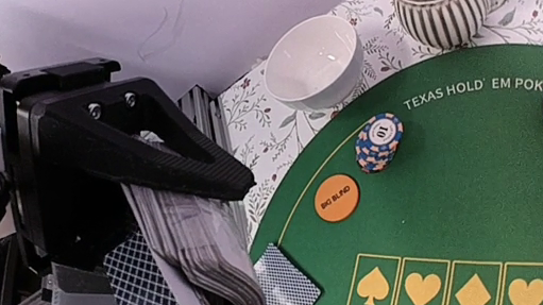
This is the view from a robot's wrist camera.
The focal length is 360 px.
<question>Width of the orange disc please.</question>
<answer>about 4.9 cm</answer>
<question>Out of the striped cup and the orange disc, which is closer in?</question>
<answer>the striped cup</answer>
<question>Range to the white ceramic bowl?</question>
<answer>about 41.7 cm</answer>
